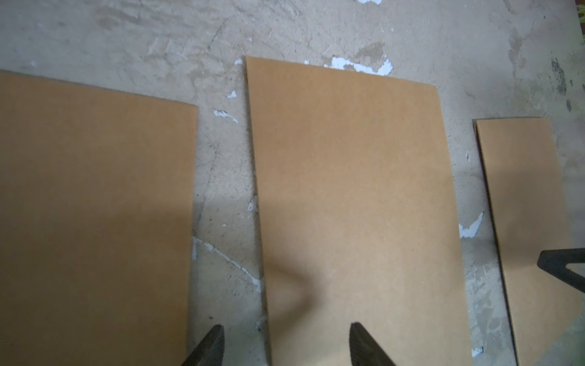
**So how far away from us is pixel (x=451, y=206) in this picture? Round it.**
roughly 7in

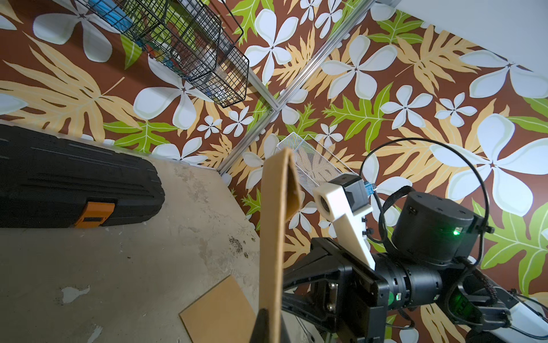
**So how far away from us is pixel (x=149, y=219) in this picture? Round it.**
roughly 17in

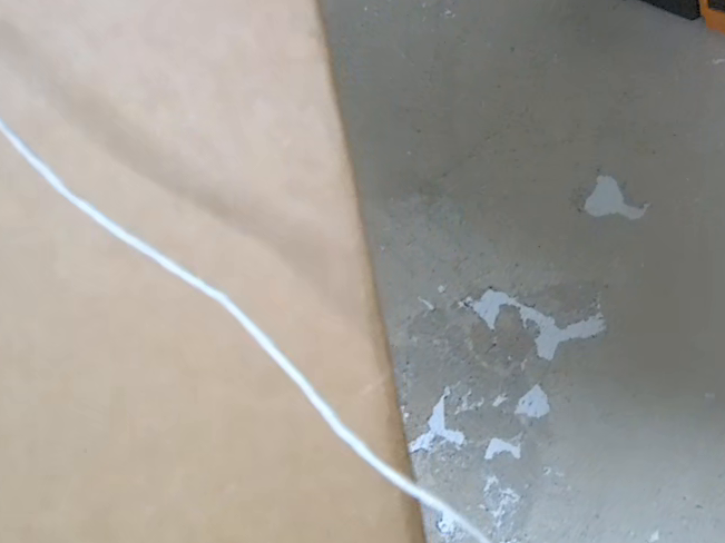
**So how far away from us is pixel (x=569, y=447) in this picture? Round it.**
roughly 12in

